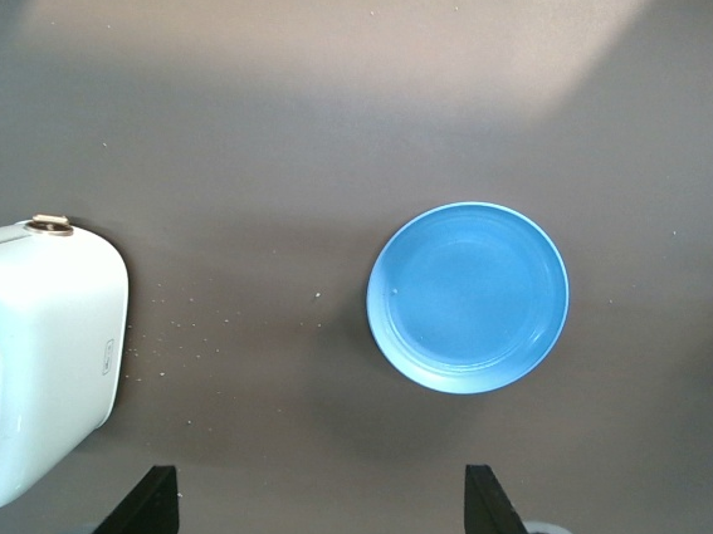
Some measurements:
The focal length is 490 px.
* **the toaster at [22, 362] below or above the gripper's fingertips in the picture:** above
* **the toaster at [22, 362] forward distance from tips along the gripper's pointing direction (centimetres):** 20.2
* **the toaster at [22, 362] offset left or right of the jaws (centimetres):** 24.2 to the left
